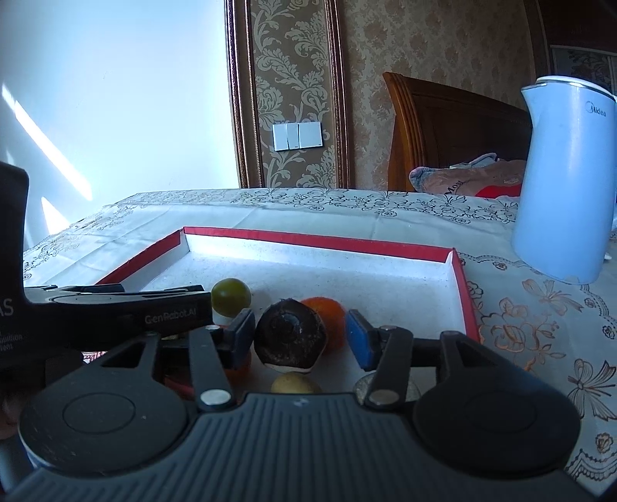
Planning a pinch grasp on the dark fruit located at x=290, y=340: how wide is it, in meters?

0.033

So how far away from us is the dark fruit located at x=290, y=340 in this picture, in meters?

0.128

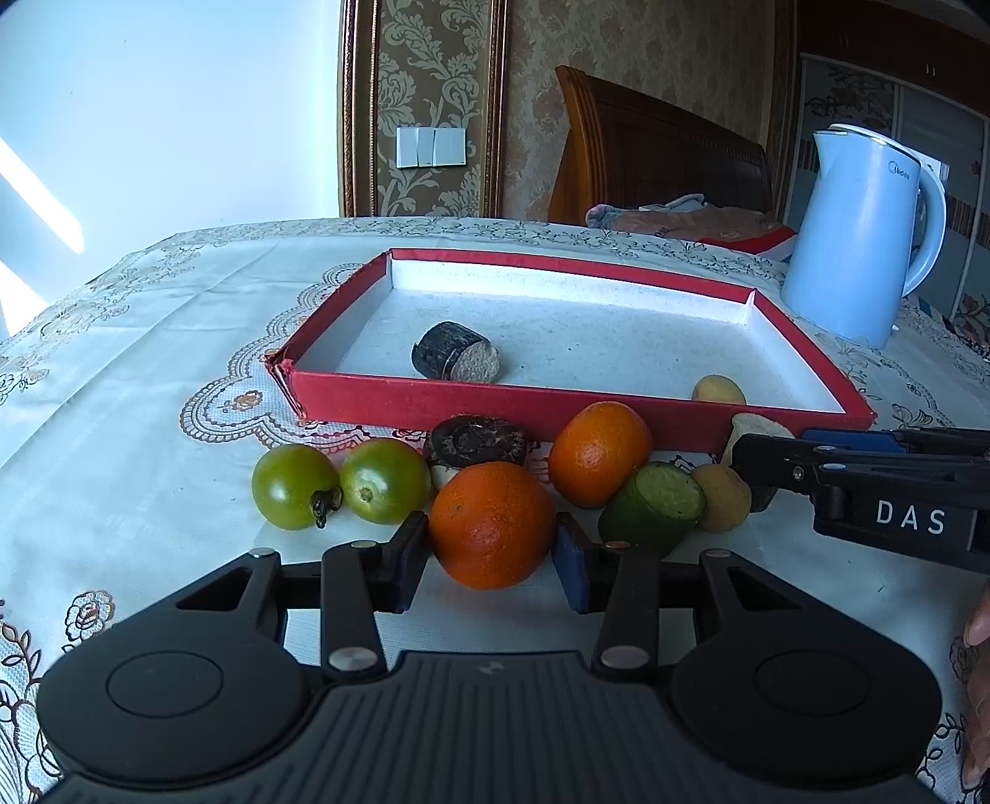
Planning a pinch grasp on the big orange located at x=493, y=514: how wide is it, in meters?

0.037

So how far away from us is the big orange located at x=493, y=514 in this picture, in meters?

0.131

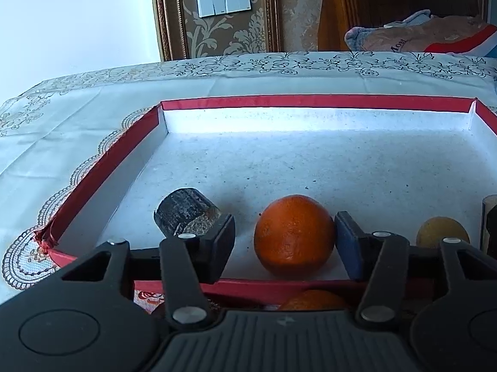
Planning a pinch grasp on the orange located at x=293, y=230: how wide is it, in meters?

0.037

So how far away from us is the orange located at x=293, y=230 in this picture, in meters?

0.130

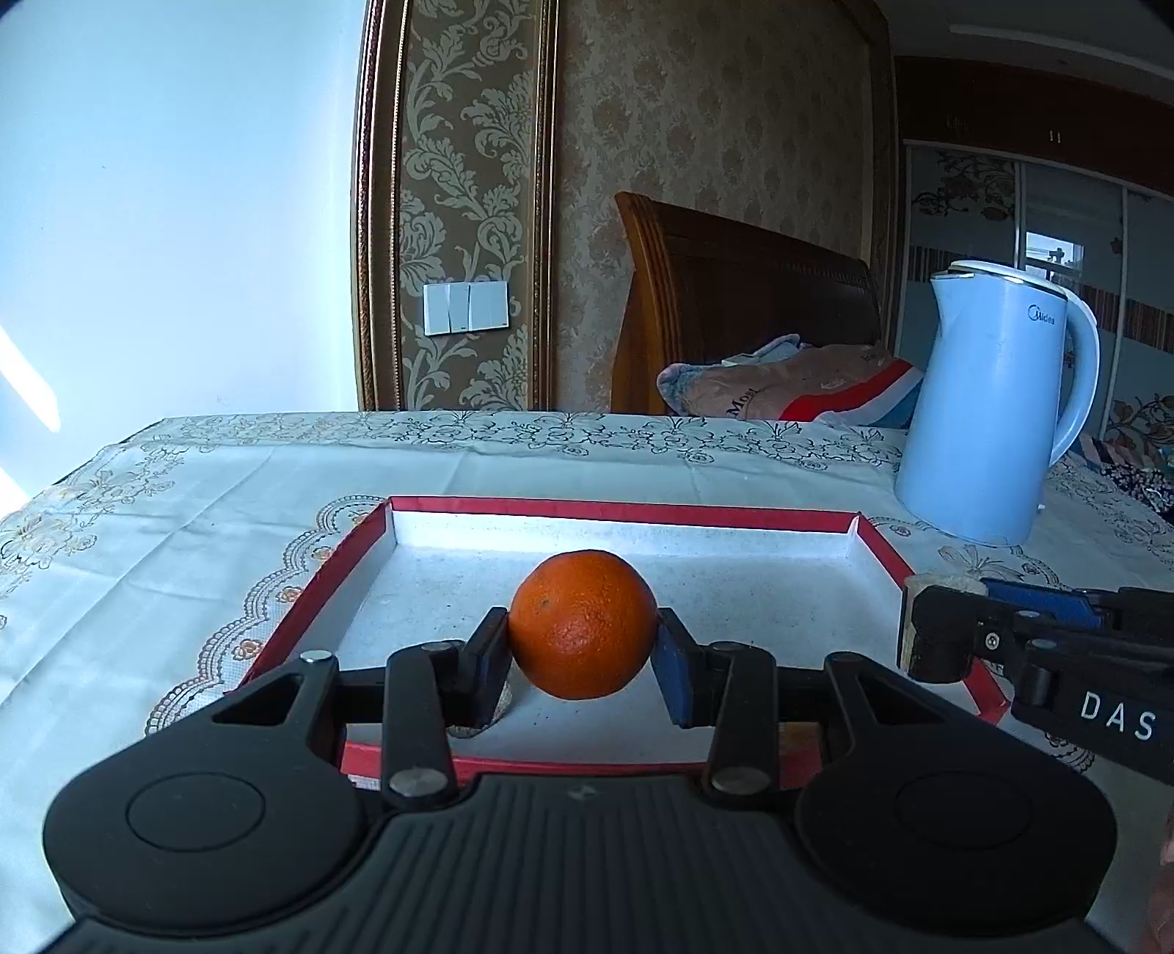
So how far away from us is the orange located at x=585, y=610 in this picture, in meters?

0.130

